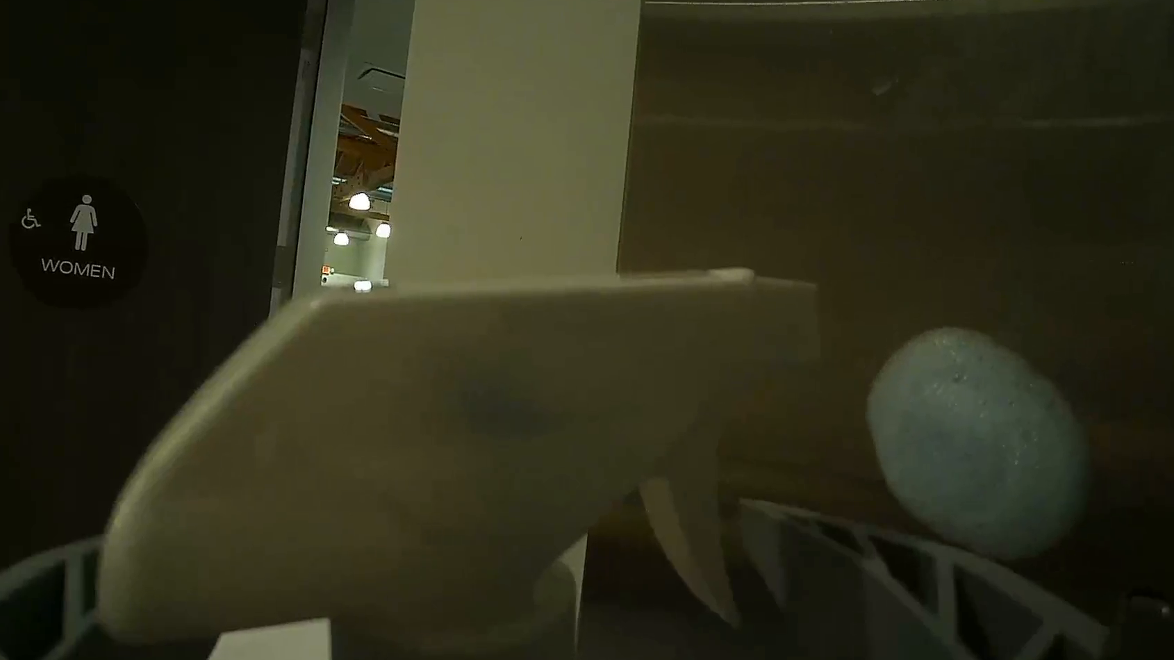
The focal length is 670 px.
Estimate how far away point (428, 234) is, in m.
0.420
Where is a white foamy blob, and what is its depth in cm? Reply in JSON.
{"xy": [980, 446], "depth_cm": 11.0}
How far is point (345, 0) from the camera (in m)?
1.818
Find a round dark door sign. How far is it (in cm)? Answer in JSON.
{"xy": [78, 245], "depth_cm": 144.8}
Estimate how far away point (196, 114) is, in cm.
158.8
